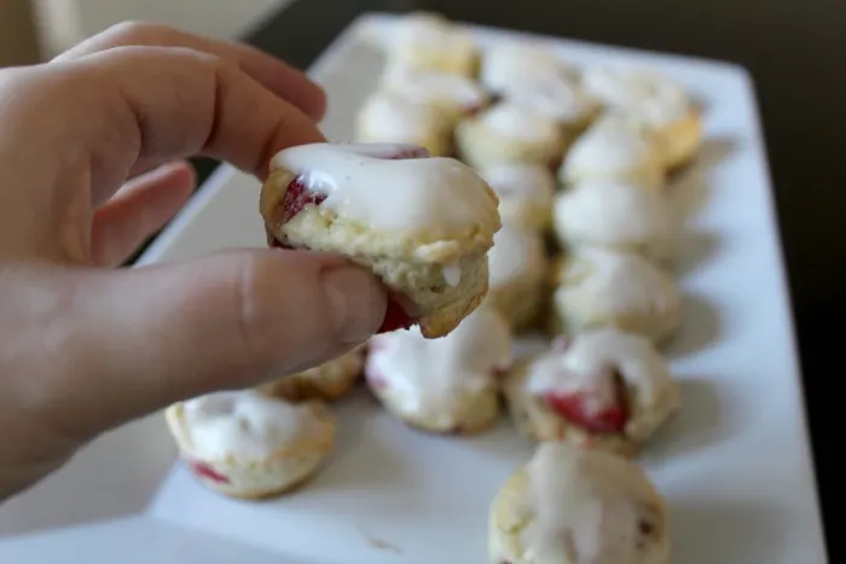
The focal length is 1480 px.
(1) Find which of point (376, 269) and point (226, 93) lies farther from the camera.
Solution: point (226, 93)
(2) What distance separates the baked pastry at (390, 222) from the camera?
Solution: about 270 mm
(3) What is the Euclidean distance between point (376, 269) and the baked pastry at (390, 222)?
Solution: about 9 mm
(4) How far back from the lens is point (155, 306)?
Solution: about 241 mm
